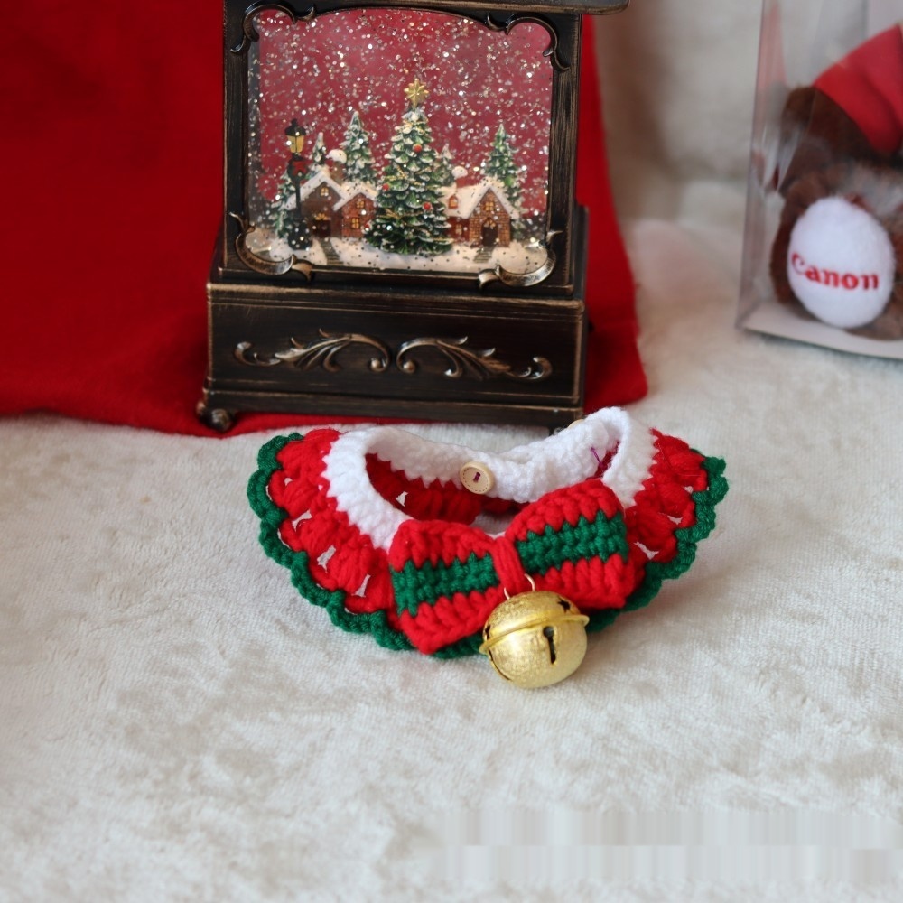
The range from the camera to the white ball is 30.0 in.
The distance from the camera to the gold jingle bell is 23.6 in.
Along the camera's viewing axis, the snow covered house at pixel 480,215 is 27.5 in out.
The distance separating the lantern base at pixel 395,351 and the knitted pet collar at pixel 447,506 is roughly 3.0 in.
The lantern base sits 28.4 in from the camera.
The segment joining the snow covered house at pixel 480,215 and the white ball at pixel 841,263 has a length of 5.8 in.
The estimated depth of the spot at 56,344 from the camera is 29.8 in.
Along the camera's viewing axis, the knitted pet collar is 26.3 in out.
